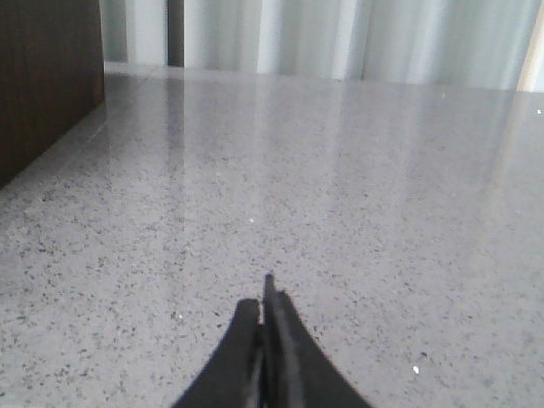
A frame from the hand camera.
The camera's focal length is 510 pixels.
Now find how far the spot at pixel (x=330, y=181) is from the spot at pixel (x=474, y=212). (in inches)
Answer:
4.3 in
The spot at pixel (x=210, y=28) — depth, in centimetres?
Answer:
72.6 cm
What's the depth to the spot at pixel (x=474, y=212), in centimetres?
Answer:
38.2 cm
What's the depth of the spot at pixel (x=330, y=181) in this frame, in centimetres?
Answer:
41.3 cm
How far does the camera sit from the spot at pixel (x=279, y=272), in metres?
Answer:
0.289 m
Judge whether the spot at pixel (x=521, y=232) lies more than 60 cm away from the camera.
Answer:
no
